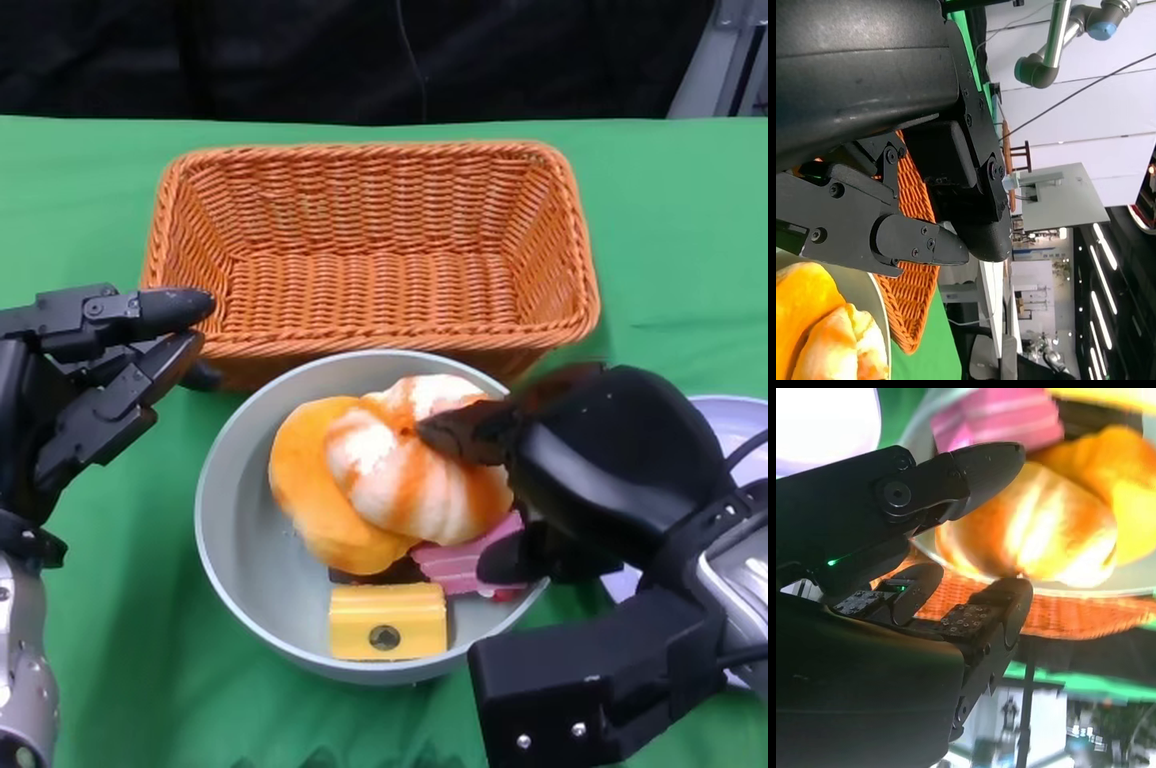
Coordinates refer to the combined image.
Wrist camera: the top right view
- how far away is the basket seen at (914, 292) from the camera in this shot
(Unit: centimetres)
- 41.4 cm
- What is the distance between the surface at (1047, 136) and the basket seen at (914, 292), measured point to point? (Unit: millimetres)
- 1757 mm
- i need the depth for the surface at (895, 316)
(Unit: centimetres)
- 30.3 cm
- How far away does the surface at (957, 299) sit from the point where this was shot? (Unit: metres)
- 1.292 m
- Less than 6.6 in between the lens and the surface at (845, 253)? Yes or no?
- yes
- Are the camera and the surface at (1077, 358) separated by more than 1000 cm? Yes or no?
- no
